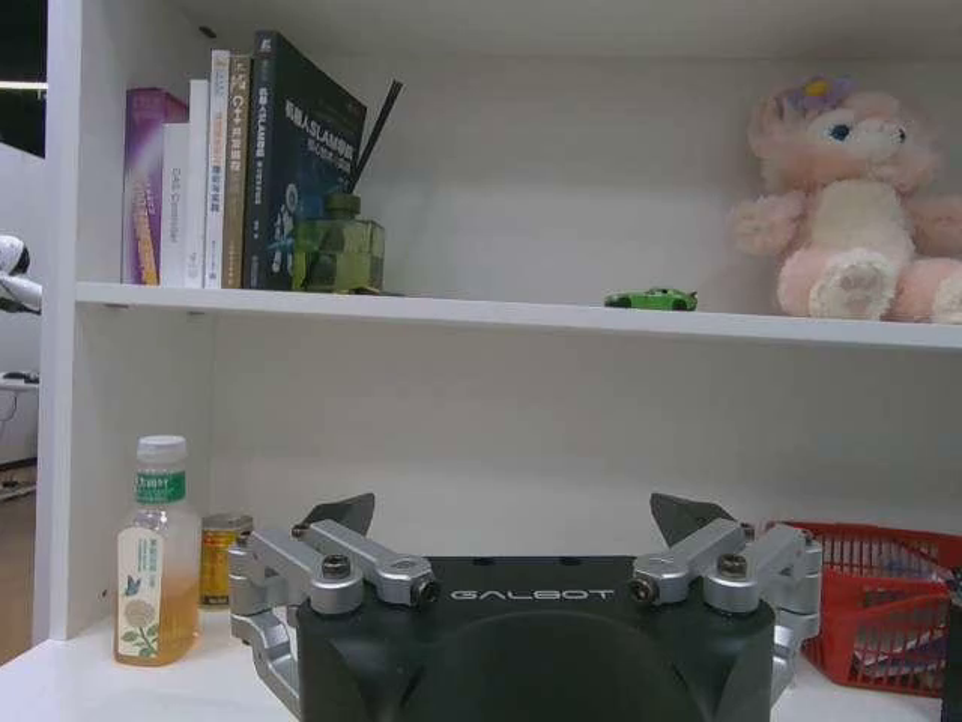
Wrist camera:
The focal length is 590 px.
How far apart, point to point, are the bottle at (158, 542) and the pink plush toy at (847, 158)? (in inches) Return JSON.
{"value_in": 29.5}
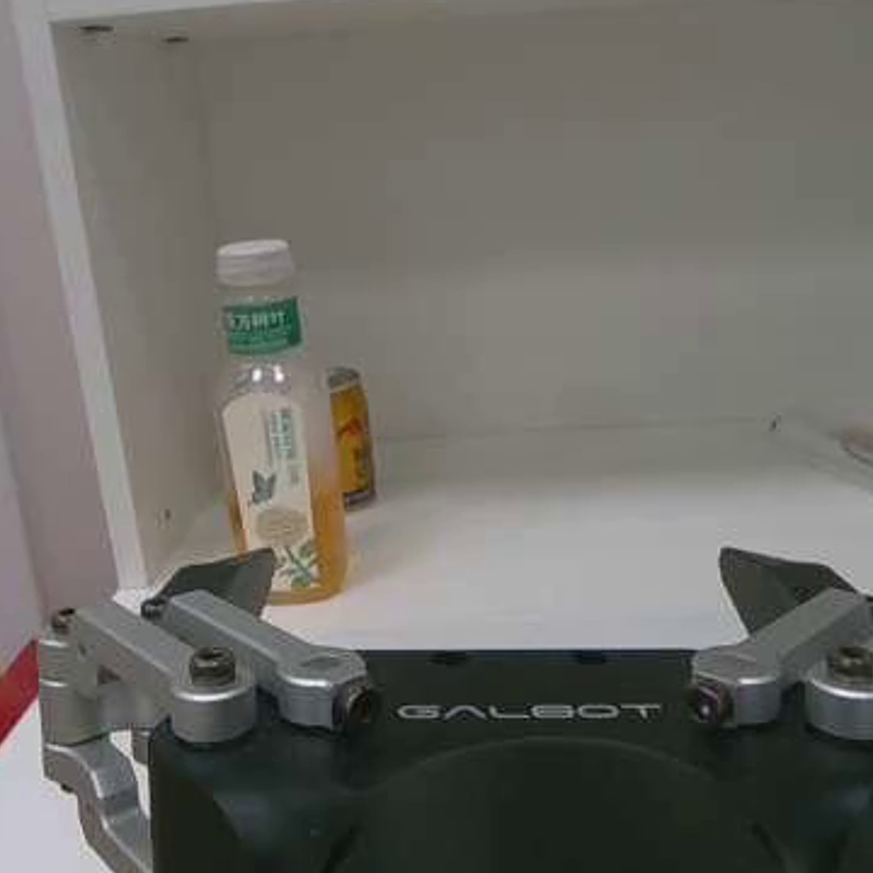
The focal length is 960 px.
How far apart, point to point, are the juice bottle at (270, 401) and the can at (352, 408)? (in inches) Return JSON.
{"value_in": 5.3}
